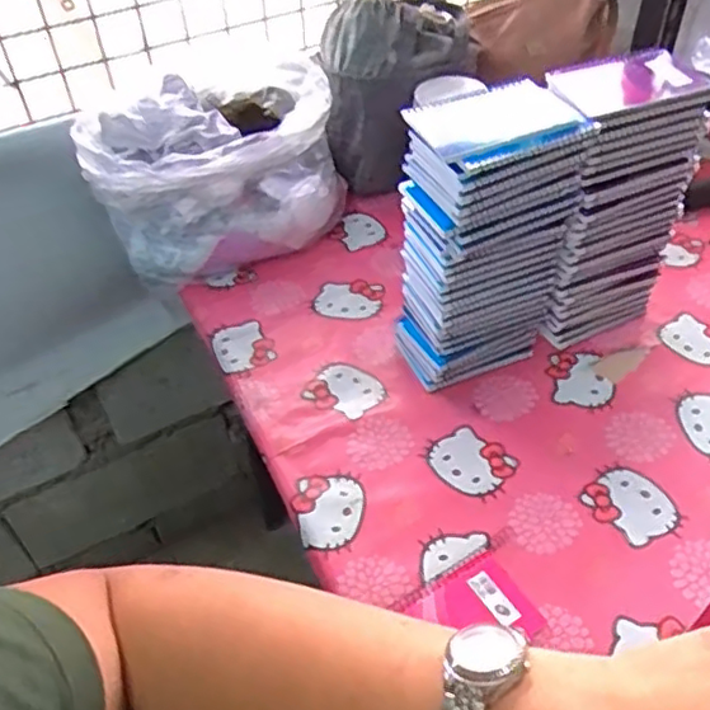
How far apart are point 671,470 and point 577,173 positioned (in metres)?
0.301

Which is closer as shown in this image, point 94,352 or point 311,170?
point 311,170

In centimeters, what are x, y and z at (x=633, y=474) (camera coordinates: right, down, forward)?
(27.2, 11.7, 73.0)

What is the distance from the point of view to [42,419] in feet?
3.646

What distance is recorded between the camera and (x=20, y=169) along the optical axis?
0.932 m

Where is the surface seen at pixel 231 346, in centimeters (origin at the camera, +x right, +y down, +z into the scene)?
(-14.1, -1.0, 85.7)

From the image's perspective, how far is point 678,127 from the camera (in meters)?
0.689

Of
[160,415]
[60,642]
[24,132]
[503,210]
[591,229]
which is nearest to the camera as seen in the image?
[60,642]

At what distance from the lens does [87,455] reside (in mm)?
1235

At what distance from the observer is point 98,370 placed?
44.05 inches

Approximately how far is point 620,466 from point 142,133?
2.163ft

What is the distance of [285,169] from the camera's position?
910mm

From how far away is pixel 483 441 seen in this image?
2.508ft

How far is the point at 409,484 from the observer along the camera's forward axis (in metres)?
0.729

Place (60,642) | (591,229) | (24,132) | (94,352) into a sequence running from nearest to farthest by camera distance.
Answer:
(60,642)
(591,229)
(24,132)
(94,352)

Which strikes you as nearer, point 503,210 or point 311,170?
point 503,210

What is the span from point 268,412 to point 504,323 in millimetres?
269

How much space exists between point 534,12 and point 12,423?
0.955m

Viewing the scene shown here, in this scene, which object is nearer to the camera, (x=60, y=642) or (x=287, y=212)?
(x=60, y=642)

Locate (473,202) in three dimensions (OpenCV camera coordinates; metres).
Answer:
(0.100, -0.130, 0.637)

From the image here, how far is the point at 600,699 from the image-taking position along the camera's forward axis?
247 millimetres

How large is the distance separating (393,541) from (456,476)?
9.6 centimetres

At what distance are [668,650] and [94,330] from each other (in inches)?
38.64
